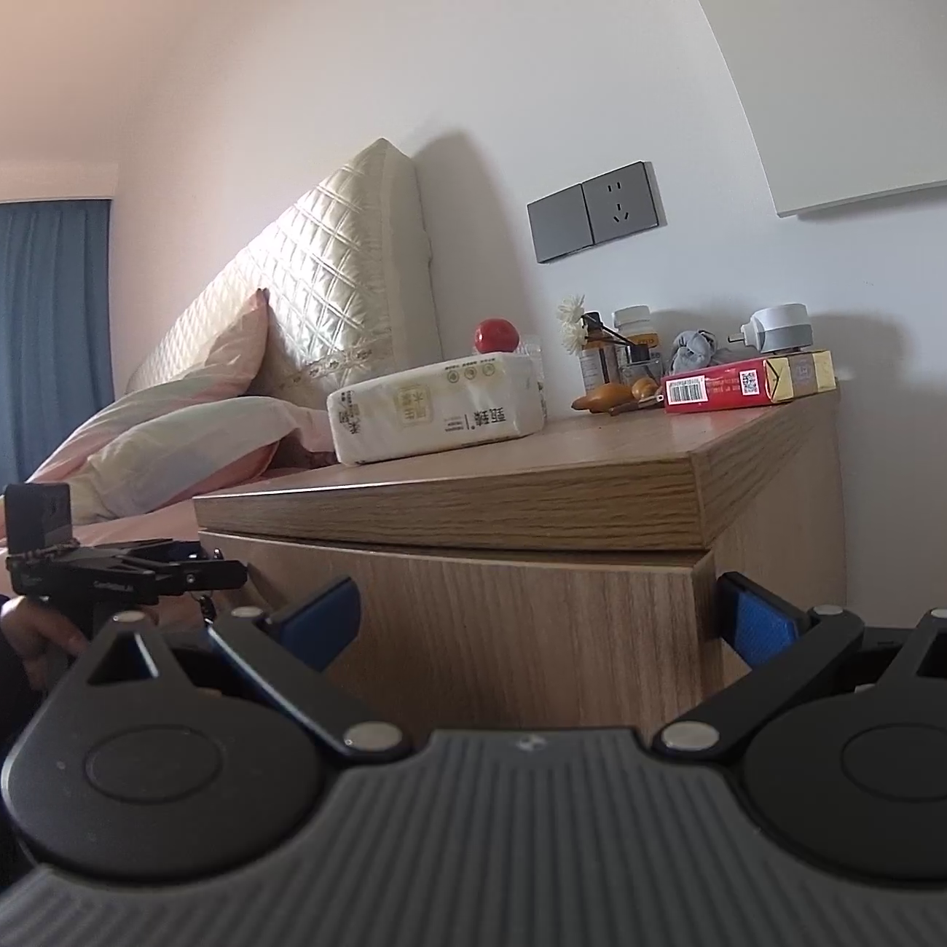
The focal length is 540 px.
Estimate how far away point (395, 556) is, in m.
0.17
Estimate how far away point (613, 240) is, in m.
0.60
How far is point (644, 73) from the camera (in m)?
0.53
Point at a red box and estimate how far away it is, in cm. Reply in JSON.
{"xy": [769, 379], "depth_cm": 22.2}
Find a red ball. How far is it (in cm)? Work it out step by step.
Pixel: (494, 333)
Edges: (474, 336), (518, 334)
Apparent size = sqrt((518 - 474)^2 + (336 - 334)^2) = 44 px
Real size: about 3.1 cm
Depth = focal length * real size / apparent size = 540 * 3.1 / 44 = 38.0 cm
